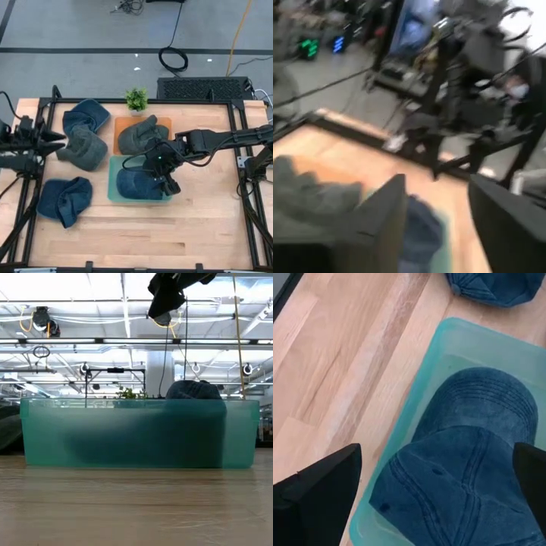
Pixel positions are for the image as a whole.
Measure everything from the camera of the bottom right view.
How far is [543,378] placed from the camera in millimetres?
301

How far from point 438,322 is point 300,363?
202mm

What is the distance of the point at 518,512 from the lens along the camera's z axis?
7.89 inches

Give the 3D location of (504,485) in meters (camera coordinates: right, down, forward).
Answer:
(0.090, 0.072, 0.231)

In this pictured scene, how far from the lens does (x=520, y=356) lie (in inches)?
11.01

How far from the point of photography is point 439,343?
311mm

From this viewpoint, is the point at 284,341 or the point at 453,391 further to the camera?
the point at 284,341

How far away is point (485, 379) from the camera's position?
27.9cm

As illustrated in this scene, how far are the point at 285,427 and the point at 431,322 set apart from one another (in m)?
0.245

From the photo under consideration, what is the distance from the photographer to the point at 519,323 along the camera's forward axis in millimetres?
337

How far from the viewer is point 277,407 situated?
0.331 m

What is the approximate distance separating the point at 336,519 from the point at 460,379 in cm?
24.0

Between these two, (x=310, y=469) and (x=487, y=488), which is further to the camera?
(x=487, y=488)

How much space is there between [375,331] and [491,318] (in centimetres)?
16.5

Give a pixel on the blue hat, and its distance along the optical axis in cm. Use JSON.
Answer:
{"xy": [468, 462], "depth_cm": 23.7}

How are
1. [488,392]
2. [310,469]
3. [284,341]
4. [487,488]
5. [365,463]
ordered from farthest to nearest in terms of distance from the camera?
[284,341] > [365,463] > [488,392] > [487,488] > [310,469]

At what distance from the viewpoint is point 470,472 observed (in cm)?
23.7

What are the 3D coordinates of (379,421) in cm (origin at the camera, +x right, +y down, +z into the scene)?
(-3.9, 1.5, 31.7)
